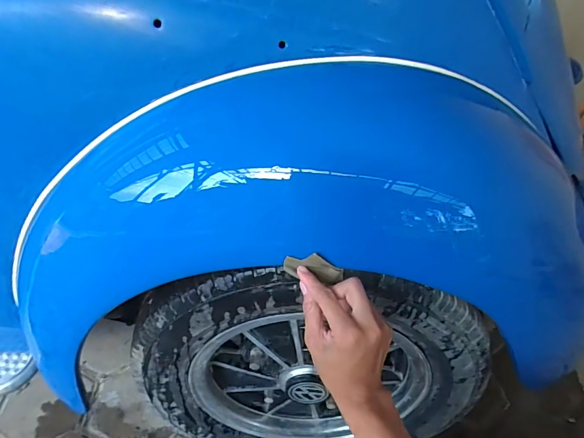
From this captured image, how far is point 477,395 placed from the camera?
2.135 feet

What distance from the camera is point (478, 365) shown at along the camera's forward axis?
58.9 cm

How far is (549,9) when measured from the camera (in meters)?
0.597

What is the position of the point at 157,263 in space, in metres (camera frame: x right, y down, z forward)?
(-0.241, 0.080, 0.690)

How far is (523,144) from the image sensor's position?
0.566m

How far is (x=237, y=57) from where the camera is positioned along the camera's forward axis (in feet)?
1.352

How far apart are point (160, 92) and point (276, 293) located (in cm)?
27.6

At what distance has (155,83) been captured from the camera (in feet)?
1.357

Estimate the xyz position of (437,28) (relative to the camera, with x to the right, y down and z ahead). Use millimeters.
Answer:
(190, -250, 502)

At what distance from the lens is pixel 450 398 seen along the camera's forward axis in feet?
2.148

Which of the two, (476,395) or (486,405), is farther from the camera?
(486,405)

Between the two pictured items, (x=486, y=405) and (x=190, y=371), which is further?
(x=486, y=405)

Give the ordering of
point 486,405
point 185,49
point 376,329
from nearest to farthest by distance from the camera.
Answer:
point 376,329 → point 185,49 → point 486,405

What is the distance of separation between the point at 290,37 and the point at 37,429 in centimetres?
97.1

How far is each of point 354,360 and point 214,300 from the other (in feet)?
0.731

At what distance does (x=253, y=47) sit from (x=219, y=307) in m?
0.328

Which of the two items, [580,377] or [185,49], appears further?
[580,377]

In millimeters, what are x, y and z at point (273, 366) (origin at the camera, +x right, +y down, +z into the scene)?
(-31, 254, 662)

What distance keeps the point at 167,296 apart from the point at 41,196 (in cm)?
20.1

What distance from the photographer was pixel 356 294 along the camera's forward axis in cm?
37.8

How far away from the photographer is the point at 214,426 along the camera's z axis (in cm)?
74.0

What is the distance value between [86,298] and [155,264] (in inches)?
4.72

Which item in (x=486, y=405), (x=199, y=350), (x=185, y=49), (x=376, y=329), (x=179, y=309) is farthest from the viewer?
(x=486, y=405)
